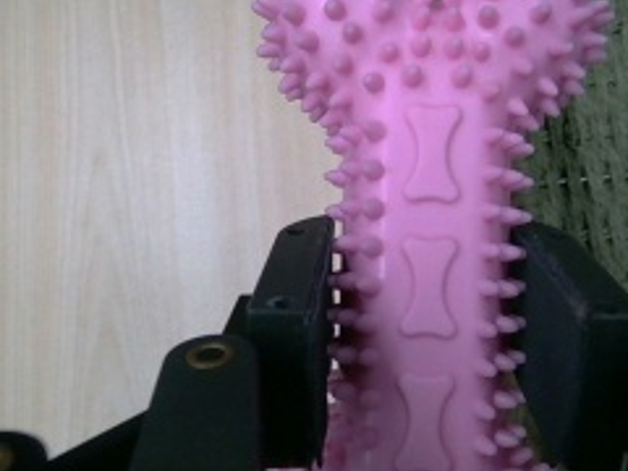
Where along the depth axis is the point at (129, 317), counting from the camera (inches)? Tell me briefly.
Somewhere near 10.8 inches.

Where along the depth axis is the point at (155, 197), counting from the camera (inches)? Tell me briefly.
Somewhere near 11.2 inches.

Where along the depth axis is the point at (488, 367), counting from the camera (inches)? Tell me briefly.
Somewhere near 2.8 inches.

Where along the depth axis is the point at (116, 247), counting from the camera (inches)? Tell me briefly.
Somewhere near 11.1 inches.

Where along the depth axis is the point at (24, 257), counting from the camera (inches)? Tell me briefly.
Somewhere near 11.4 inches.

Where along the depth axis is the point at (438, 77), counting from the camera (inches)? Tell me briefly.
Somewhere near 3.1 inches.

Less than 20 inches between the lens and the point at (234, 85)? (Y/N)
Y

